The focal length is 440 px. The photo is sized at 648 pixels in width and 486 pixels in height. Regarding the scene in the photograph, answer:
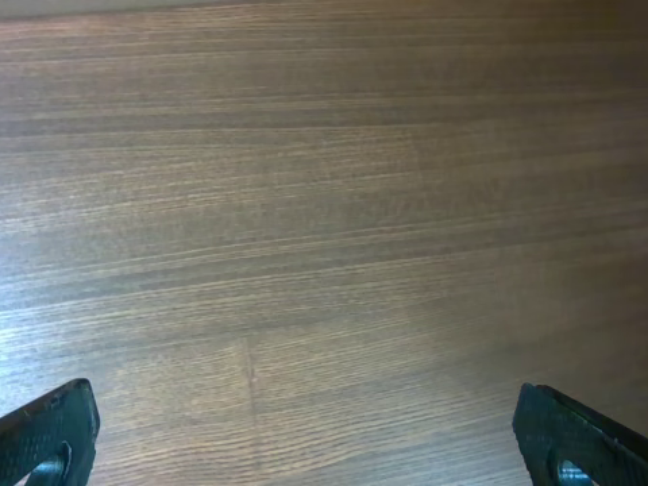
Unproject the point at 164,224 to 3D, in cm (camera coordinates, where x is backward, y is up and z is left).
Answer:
(-33.3, 1.4, 12.2)

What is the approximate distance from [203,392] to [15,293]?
0.150 meters

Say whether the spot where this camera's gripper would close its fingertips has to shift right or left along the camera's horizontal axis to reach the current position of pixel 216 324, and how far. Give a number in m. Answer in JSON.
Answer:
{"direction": "left", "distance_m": 0.078}

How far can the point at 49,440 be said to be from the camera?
0.076 meters

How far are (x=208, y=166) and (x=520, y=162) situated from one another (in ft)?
0.905

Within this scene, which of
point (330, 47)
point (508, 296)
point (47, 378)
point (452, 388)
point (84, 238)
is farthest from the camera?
point (330, 47)

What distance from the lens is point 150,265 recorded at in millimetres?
325

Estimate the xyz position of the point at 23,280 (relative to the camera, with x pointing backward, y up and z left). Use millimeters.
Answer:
(-308, -27, 215)

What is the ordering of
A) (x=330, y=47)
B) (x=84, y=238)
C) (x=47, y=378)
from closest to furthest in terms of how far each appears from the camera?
(x=47, y=378)
(x=84, y=238)
(x=330, y=47)

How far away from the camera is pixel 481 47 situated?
421 mm

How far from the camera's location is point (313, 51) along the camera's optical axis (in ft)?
1.274

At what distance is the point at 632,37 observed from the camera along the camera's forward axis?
45.7 centimetres

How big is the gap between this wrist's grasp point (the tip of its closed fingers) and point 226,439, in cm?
24.7

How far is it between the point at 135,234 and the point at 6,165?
0.110m

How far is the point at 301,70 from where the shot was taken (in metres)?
0.382

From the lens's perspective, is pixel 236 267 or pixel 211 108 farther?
pixel 211 108

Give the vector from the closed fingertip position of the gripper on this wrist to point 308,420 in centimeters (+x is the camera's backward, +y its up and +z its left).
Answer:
(-22.5, -9.5, 1.0)

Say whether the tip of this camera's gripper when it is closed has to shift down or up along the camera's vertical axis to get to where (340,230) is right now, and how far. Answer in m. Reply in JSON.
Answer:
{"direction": "up", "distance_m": 0.045}

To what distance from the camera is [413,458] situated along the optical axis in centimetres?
32.7

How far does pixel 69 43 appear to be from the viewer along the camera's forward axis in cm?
35.1

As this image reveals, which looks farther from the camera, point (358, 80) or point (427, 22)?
point (427, 22)

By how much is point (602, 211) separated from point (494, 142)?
118 mm

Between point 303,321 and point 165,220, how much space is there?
0.131 m

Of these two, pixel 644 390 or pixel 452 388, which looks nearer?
pixel 452 388

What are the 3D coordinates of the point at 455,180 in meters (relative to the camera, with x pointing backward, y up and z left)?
(-0.384, 0.055, -0.115)

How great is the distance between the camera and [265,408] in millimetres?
317

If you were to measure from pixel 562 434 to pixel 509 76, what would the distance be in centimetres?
41.3
